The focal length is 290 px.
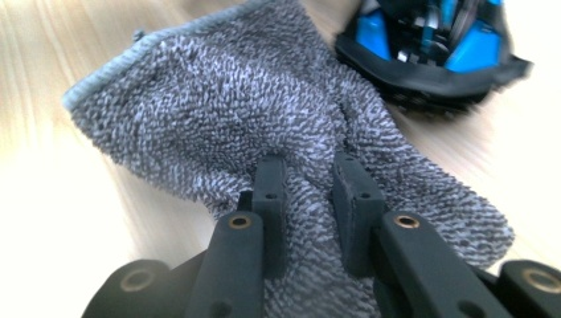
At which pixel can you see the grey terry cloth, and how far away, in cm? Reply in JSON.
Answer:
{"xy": [218, 113], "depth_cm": 9.6}

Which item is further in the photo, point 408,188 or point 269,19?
point 269,19

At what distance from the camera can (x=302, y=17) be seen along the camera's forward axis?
5.30 inches

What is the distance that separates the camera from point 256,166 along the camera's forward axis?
100 millimetres

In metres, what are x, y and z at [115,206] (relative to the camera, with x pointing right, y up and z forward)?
(-0.073, -0.021, 0.126)

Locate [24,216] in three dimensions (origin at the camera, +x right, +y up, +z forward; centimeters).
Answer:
(-11.5, -2.6, 12.8)

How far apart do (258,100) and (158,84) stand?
0.112ft

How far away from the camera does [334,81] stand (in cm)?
12.0

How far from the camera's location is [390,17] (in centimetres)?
12.3

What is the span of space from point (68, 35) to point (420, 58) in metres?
0.207

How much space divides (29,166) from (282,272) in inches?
5.58

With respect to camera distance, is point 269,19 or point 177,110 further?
point 269,19

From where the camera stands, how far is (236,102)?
98 mm

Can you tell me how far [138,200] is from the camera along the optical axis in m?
0.126

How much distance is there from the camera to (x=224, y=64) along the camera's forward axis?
0.326 ft

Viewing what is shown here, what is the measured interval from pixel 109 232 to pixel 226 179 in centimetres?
6.4

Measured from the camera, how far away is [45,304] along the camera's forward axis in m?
0.111

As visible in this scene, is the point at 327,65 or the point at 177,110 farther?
the point at 327,65
